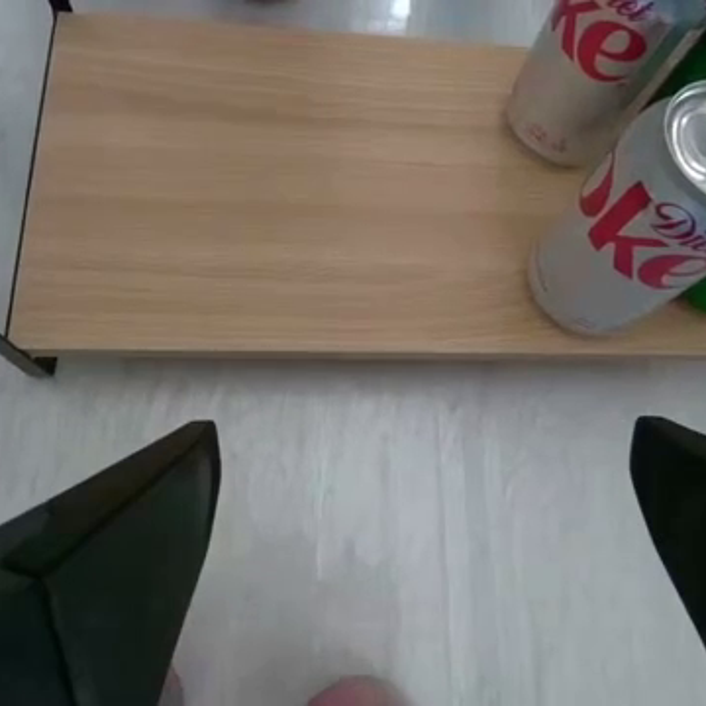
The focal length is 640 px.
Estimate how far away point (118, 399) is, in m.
0.328
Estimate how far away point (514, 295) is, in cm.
32.2
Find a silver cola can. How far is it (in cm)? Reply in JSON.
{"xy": [691, 187], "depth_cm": 21.7}
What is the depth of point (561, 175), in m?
0.350
